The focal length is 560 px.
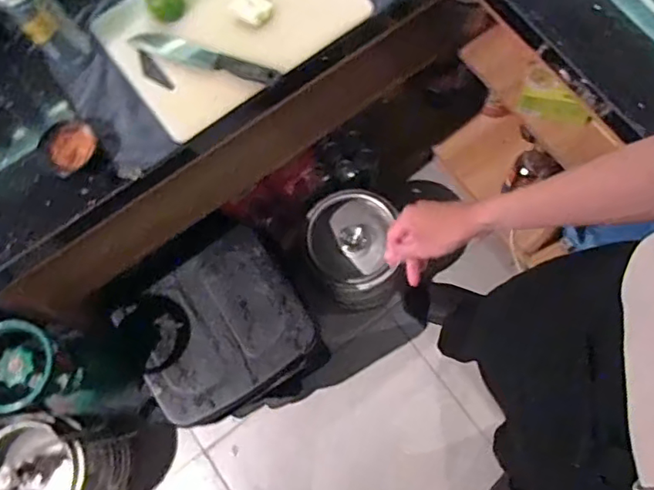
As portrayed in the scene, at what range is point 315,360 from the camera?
55.56 inches

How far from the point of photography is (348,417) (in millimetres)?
1388

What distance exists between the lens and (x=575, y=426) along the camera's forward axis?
3.913 feet

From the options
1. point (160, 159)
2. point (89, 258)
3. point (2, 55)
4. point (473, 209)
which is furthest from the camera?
point (89, 258)

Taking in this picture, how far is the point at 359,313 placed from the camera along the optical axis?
142.5cm

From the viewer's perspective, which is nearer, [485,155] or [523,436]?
[523,436]

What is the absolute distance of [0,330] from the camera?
0.838 metres

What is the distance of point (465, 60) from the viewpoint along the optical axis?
1072 millimetres

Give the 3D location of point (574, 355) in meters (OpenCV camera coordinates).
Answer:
(0.557, 0.248, 1.229)

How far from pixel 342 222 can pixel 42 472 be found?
2.623 ft

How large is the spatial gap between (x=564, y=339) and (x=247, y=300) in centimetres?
71.7

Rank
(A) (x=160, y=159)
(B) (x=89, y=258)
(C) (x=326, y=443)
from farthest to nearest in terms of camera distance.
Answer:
(C) (x=326, y=443) > (B) (x=89, y=258) > (A) (x=160, y=159)

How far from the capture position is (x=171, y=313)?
106.8 cm

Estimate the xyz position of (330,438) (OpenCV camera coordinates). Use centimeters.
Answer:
(1.0, 47.9, 138.4)

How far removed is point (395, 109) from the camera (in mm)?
1480

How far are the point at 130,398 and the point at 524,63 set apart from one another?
95.1cm

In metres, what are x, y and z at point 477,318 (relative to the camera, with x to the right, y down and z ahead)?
(0.354, 0.173, 1.304)

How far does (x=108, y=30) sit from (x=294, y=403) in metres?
0.922

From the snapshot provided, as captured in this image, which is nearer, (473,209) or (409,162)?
(473,209)

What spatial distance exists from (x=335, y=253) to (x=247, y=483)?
0.606 metres

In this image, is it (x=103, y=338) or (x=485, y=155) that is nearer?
(x=103, y=338)

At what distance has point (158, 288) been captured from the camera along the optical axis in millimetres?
1072

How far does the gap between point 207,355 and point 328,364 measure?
0.433 m
